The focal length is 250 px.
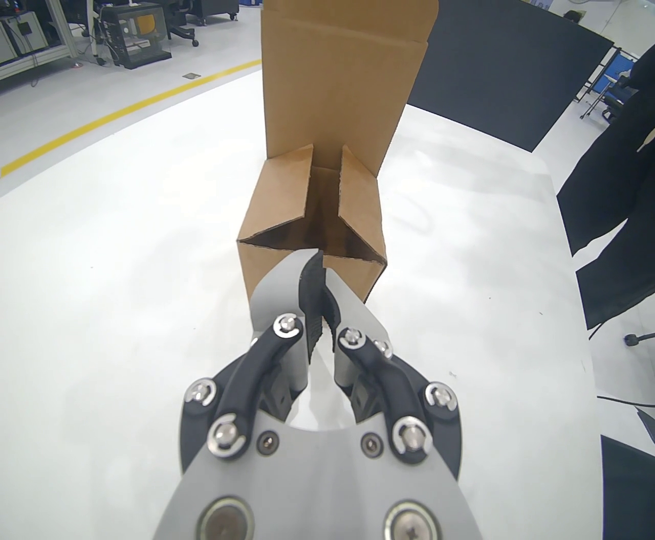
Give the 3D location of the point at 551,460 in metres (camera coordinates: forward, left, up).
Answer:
(0.152, -0.163, -0.133)

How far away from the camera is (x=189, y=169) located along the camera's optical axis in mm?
282

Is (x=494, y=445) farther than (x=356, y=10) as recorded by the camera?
Yes

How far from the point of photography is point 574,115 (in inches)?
136.05

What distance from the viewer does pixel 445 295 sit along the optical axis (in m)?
0.225

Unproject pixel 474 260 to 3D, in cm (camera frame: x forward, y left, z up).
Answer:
(25.7, -16.7, 1.3)

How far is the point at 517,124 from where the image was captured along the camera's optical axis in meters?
0.827

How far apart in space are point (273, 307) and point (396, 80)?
0.453ft

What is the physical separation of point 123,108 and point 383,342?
226.7 cm

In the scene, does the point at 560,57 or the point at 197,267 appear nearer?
the point at 197,267

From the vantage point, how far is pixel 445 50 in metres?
0.770

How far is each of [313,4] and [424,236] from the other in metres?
0.219

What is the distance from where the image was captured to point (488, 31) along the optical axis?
68.2 centimetres

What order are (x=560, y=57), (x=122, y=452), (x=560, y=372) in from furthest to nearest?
(x=560, y=57), (x=560, y=372), (x=122, y=452)

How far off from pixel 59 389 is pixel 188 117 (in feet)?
1.204

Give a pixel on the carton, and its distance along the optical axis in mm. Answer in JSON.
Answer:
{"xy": [258, 262], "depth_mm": 133}

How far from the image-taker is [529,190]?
35.9 cm

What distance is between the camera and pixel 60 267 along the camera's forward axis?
0.631 feet
